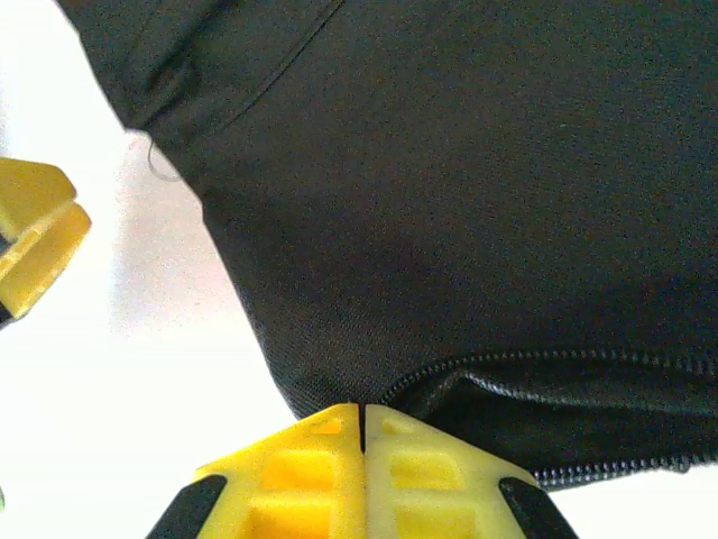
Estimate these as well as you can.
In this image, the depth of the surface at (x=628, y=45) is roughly 14 cm.
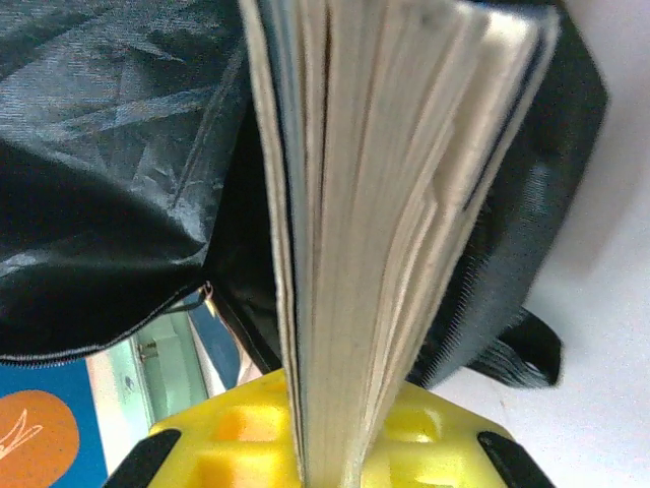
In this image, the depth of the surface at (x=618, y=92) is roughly 17 cm.
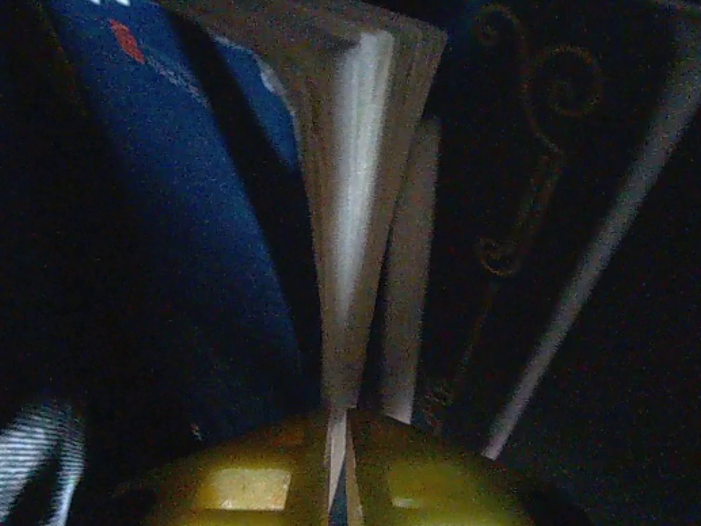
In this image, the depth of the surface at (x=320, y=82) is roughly 7 cm.
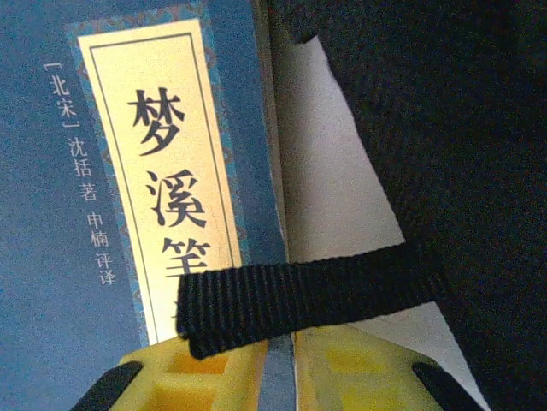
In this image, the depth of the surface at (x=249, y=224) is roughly 9 cm.
